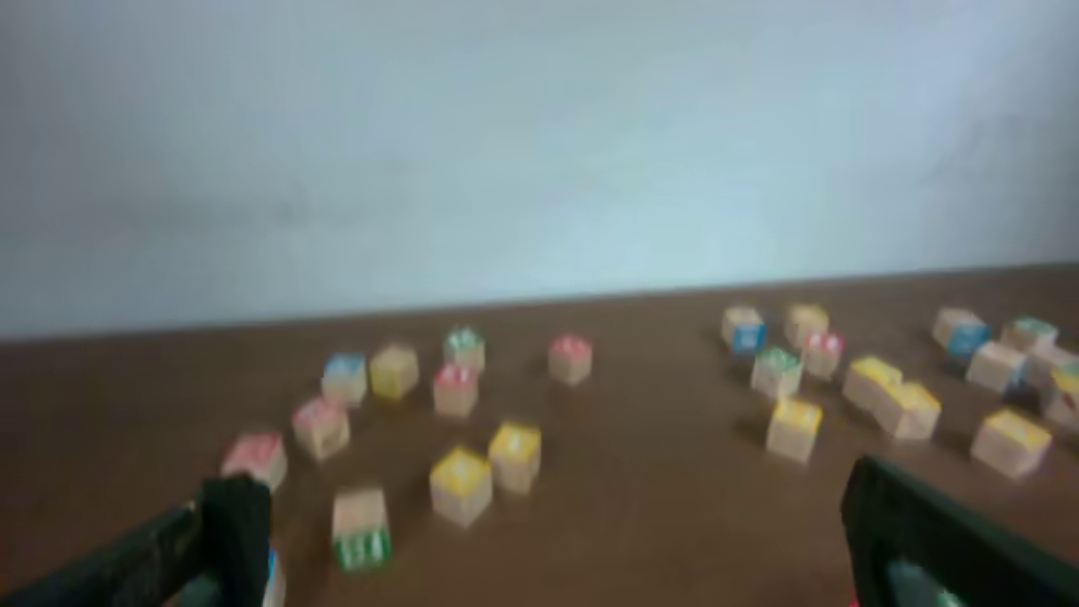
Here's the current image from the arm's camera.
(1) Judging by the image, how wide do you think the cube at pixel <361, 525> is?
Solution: around 3.1 centimetres
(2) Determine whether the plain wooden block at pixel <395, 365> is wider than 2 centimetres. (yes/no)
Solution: yes
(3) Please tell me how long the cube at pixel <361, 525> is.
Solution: around 4.6 centimetres
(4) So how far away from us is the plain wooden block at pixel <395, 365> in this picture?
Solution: around 48.4 centimetres
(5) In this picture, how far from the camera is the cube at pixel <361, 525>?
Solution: around 32.3 centimetres
